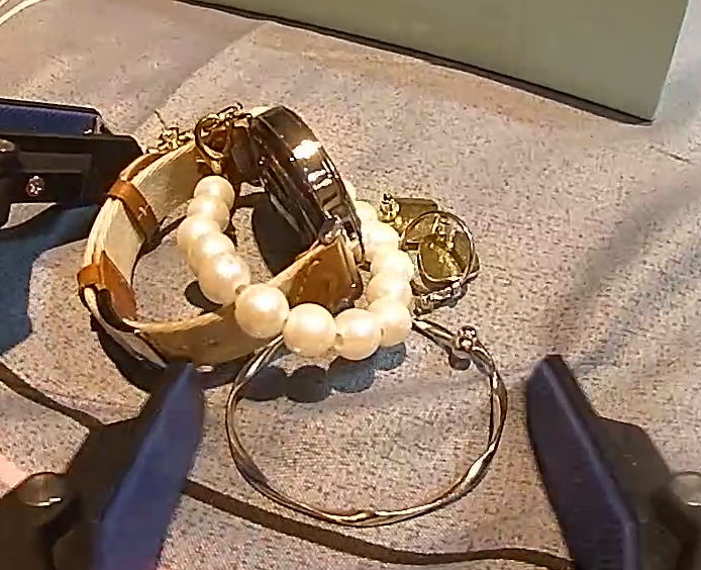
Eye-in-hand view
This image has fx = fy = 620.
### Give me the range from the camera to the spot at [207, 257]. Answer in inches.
That's 4.6 in.

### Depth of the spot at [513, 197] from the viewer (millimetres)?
About 158 mm.

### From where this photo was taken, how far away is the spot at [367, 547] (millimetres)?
Its depth is about 97 mm.

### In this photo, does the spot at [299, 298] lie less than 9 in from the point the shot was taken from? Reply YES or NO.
YES

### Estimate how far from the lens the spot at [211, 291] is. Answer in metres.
Close to 0.115 m.

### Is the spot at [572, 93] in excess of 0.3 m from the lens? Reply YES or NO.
NO

